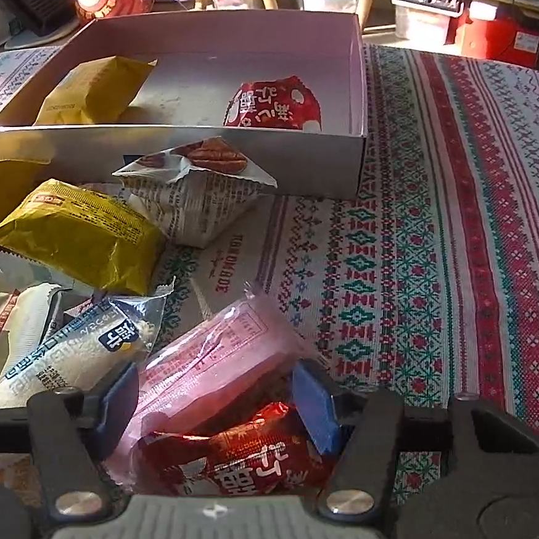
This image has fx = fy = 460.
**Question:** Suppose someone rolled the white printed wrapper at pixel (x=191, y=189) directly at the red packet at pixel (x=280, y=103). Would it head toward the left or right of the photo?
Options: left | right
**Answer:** right

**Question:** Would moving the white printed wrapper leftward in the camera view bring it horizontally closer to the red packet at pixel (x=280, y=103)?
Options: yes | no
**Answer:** no

